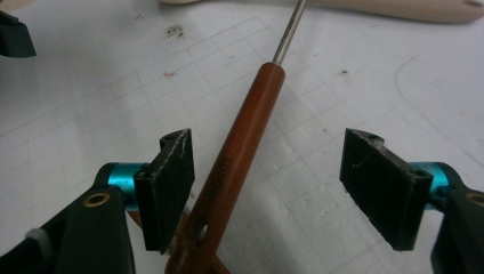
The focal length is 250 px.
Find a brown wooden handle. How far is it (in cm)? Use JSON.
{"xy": [194, 252], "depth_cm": 10.7}
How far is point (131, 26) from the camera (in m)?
0.249
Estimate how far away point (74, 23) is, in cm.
26.8
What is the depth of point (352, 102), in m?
0.168
